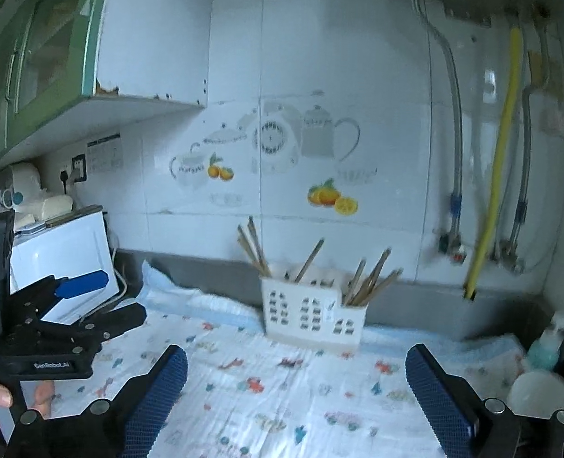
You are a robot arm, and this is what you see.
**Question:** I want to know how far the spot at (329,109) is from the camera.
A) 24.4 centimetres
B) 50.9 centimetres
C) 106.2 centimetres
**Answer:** B

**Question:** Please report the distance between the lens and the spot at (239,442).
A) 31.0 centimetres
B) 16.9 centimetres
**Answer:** A

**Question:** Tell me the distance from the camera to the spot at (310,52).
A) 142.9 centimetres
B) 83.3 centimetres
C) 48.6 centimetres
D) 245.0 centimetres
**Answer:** C

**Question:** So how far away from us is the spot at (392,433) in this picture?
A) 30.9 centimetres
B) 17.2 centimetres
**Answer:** A

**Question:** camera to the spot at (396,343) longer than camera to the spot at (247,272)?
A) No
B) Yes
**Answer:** A

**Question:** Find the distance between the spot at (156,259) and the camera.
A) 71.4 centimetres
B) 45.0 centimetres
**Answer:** A

